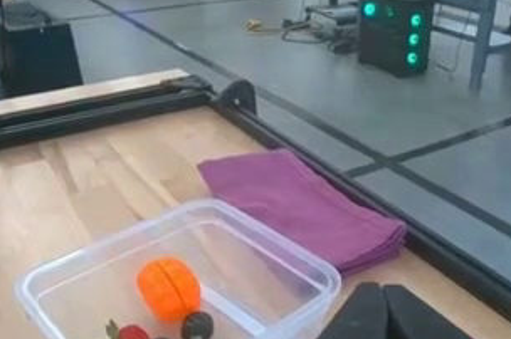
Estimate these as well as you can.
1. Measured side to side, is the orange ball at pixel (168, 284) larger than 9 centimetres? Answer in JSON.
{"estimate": false}
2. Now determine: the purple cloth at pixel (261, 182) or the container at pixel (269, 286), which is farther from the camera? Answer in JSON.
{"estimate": "purple cloth"}
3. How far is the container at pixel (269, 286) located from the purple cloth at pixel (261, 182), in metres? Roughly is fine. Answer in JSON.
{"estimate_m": 0.17}
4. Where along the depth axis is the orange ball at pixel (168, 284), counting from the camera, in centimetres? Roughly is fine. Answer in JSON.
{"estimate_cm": 41}
